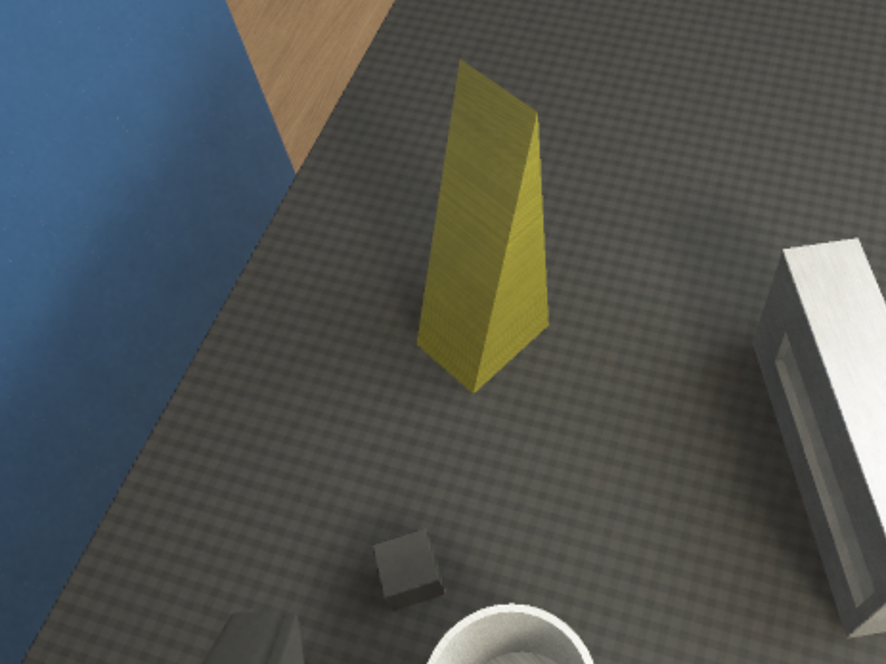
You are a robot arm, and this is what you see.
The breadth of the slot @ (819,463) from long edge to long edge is 3.0 cm.
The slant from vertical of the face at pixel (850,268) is 90°.
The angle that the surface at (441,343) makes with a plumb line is 19°.
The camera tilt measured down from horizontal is 59°.
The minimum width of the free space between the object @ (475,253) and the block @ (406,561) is 8.7 cm.
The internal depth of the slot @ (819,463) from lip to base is 0.5 cm.
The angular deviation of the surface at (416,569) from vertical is 90°.
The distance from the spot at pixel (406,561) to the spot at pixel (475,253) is 15.2 cm.
